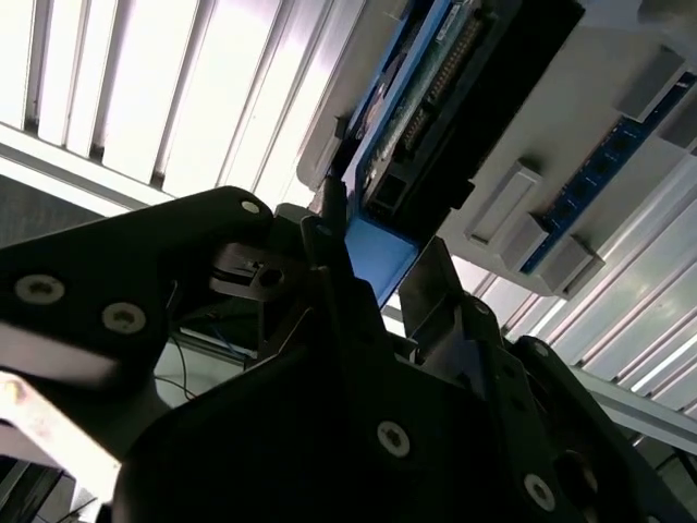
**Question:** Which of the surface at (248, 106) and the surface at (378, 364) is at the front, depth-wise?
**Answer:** The surface at (378, 364).

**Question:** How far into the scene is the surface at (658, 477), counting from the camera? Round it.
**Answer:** Roughly 3 inches.

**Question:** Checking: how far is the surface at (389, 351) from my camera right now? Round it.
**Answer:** Roughly 3 inches.

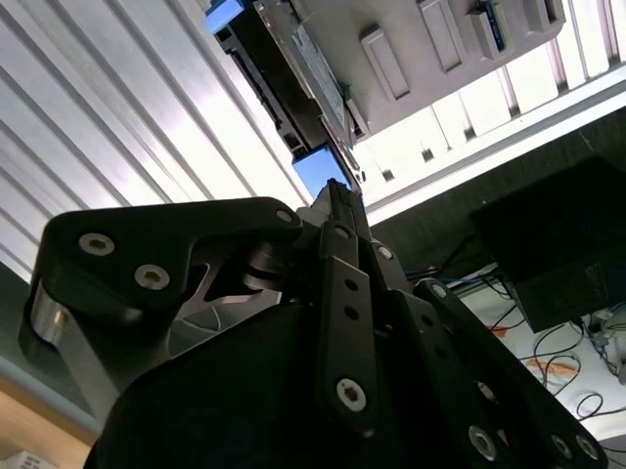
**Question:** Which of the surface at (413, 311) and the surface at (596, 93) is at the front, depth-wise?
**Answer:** The surface at (413, 311).

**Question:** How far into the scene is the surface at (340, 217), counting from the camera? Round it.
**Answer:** Roughly 5 inches.

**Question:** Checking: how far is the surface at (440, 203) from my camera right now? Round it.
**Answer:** Roughly 49 inches.

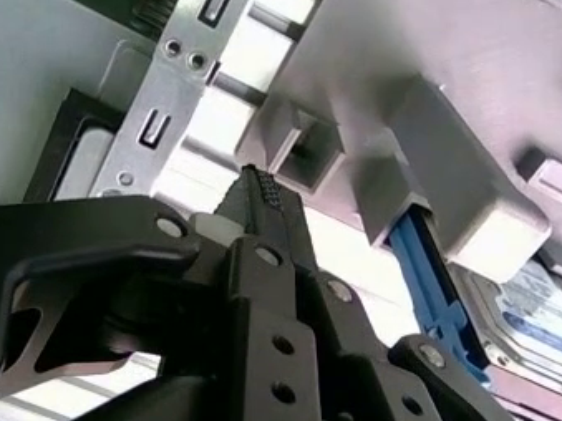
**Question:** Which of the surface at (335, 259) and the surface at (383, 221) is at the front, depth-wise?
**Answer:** The surface at (383, 221).

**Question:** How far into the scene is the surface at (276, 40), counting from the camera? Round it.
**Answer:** Roughly 13 inches.

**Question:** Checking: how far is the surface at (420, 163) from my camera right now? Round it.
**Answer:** Roughly 12 inches.

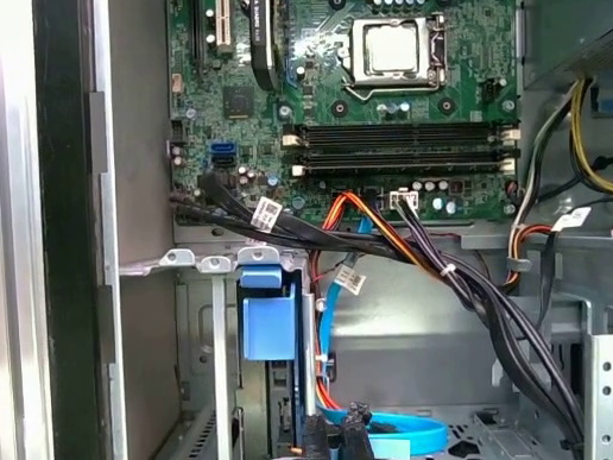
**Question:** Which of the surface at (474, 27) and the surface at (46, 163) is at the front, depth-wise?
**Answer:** The surface at (46, 163).

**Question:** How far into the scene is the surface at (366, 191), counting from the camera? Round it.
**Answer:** Roughly 12 inches.

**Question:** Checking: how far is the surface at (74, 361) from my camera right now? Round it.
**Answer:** Roughly 7 inches.

